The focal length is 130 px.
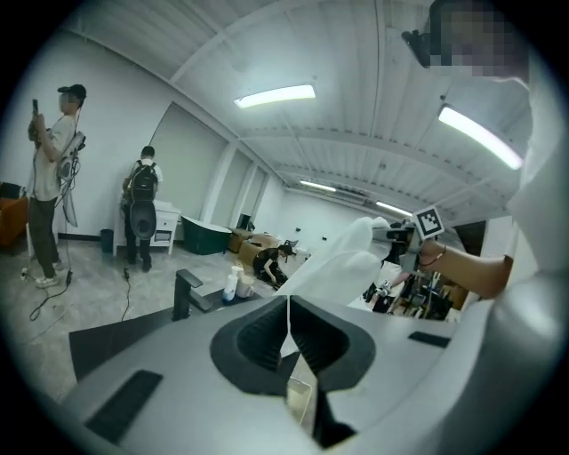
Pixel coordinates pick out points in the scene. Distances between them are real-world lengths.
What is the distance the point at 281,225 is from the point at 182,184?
12.370ft

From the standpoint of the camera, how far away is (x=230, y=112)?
6.941 ft

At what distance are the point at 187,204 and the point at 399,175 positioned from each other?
15.698 ft

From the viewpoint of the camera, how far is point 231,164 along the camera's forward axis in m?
3.319

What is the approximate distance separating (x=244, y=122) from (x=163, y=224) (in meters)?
2.607

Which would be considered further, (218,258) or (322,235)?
(322,235)

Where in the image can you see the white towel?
[342, 262]

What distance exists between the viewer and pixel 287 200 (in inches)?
215.04

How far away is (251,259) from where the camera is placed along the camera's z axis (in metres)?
2.976

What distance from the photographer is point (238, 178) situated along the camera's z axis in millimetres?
3701

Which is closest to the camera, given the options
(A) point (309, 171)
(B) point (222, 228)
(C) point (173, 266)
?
(C) point (173, 266)

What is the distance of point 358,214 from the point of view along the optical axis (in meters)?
4.532

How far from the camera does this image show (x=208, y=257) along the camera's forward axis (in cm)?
257.5

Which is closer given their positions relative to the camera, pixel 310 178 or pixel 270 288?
pixel 270 288

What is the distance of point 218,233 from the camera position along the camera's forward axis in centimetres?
273.3

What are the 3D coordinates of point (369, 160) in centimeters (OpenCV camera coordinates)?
(170.9, -145.4, 238.2)

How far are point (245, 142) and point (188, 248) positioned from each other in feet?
9.417

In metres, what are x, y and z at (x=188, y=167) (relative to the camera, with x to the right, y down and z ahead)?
(-2.125, -1.327, 2.328)
